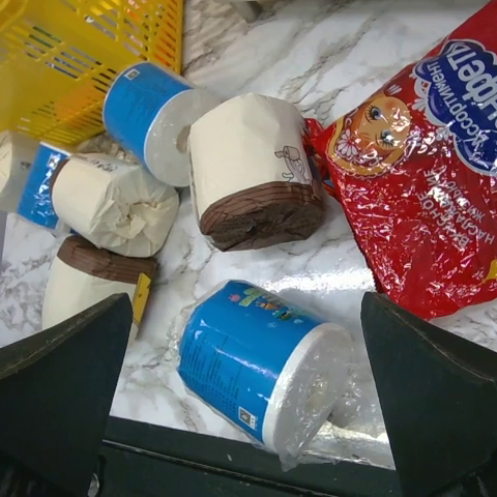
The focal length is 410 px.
Q: In the camera view, is neither 'the gripper is right of the roll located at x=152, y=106' nor 'the roll is left of the gripper' false? Return JSON.
A: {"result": "yes"}
Q: If you counted objects on each side of the photo's vertical midline, which side's count, right or left, would include the roll? Return JSON.
A: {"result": "left"}
